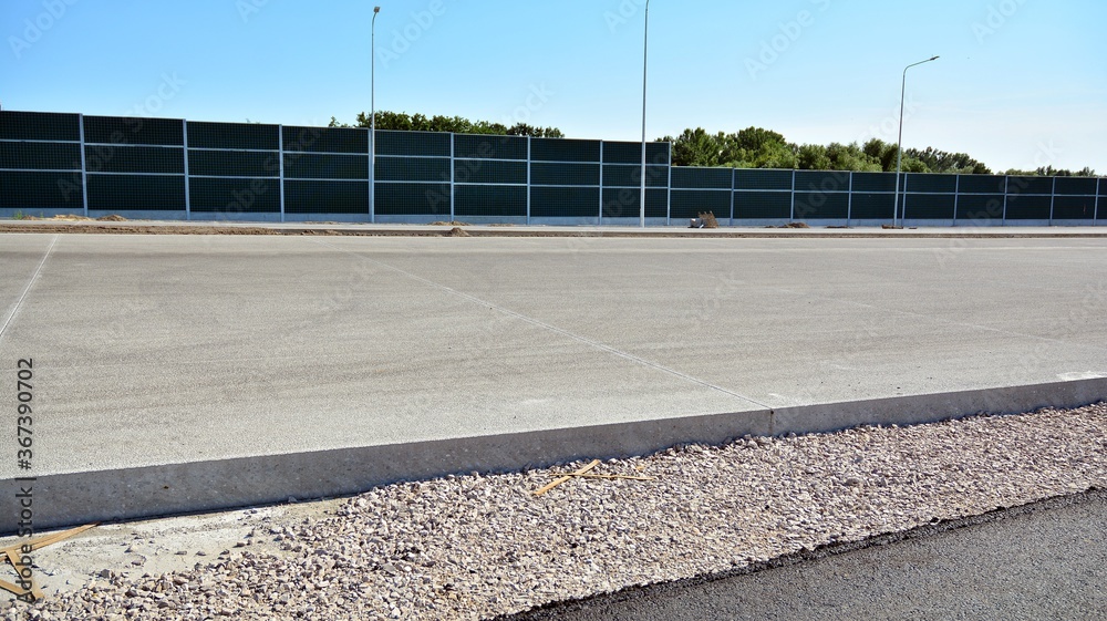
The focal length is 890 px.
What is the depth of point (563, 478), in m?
5.355
